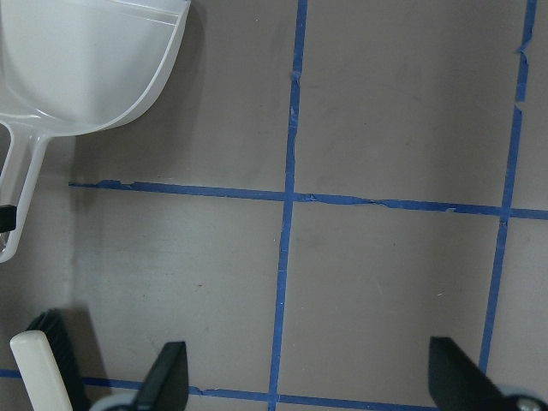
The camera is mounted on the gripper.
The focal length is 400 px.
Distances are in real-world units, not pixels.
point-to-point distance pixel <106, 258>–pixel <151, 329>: 4 in.
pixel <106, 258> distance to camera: 18 in.
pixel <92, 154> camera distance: 18 in.
